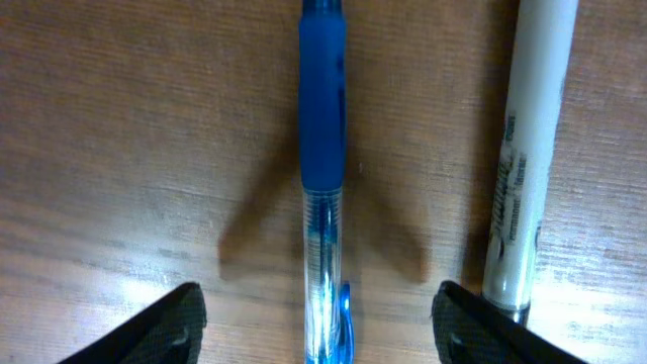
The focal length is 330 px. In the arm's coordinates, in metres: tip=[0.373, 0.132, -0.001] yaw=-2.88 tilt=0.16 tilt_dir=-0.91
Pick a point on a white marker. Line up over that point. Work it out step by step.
White marker: at (531, 152)
Going straight down, the gripper lands at: (321, 298)
Error right in the image ≈ 0.051 m
Error up in the image ≈ 0.044 m
Image right, in the arm's axes = (cos(yaw), sin(yaw)) = (cos(-2.88), sin(-2.88)) = (-0.966, -0.259)
Image up, in the arm's axes = (-sin(yaw), cos(yaw)) = (0.259, -0.966)
Move = error right * image right + error up * image up = 0.051 * (-0.966, -0.259) + 0.044 * (0.259, -0.966) = (-0.038, -0.056) m
Target = tip + move = (0.373, 0.132) + (-0.038, -0.056) = (0.335, 0.076) m
Length of the move = sqrt((-0.038)^2 + (-0.056)^2) = 0.068 m
Lined up before the move (within 0.02 m)? 0.068 >= 0.02, so no
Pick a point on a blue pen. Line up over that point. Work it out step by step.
Blue pen: at (324, 132)
Going straight down, the gripper lands at: (321, 298)
Error right in the image ≈ 0.002 m
Error up in the image ≈ 0.048 m
Image right, in the arm's axes = (cos(yaw), sin(yaw)) = (cos(-2.88), sin(-2.88)) = (-0.966, -0.259)
Image up, in the arm's axes = (-sin(yaw), cos(yaw)) = (0.259, -0.966)
Move = error right * image right + error up * image up = 0.002 * (-0.966, -0.259) + 0.048 * (0.259, -0.966) = (0.011, -0.047) m
Target = tip + move = (0.373, 0.132) + (0.011, -0.047) = (0.384, 0.085) m
Length of the move = sqrt(0.011^2 + (-0.047)^2) = 0.048 m
Lined up before the move (within 0.02 m)? 0.048 >= 0.02, so no
